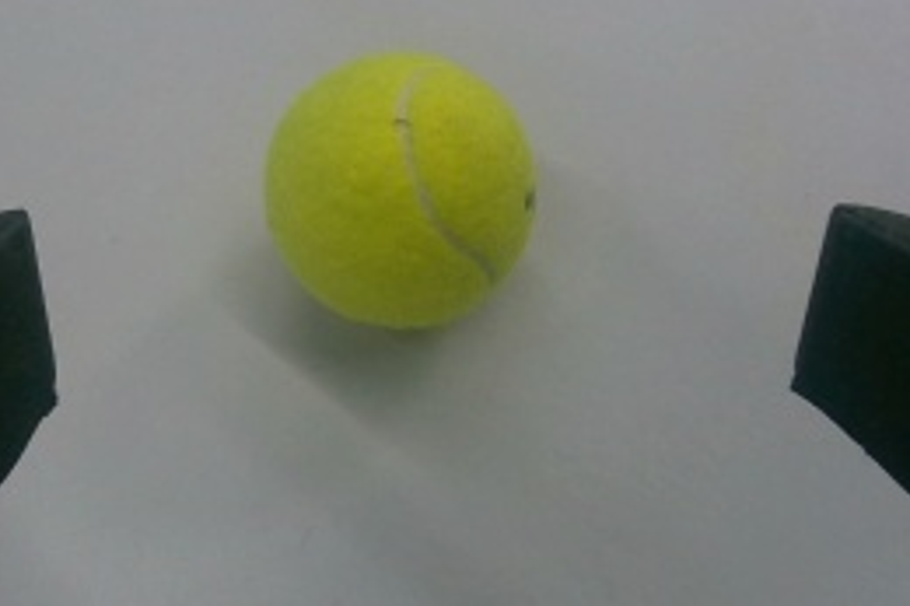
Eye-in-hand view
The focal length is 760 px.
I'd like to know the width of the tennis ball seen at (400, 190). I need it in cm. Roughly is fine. 6 cm
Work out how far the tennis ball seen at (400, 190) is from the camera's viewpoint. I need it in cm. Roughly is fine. 16 cm
